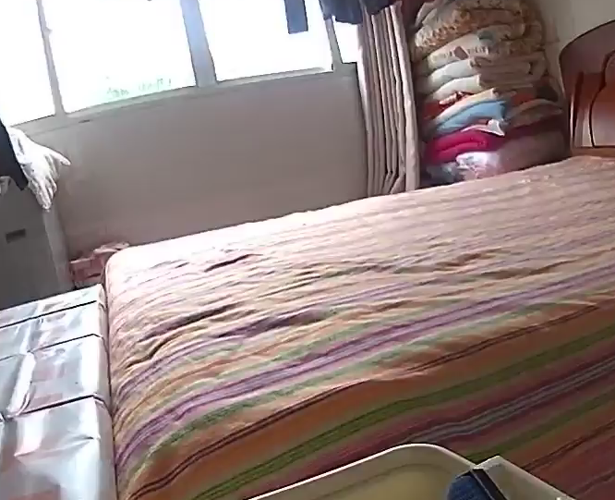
Question: Hey, which is nearer the camera, the spot at 124,437 or the spot at 20,312?
Answer: The spot at 124,437.

Question: Quick one: depth of the spot at 614,174? (Unit: metres)
Answer: 1.67m.

Question: Okay, the spot at 126,31 versus the spot at 363,226: which one's closer to the camera?
Answer: The spot at 363,226.

Question: Depth to the spot at 193,497, please. (Unit: metres)
Answer: 0.37m.

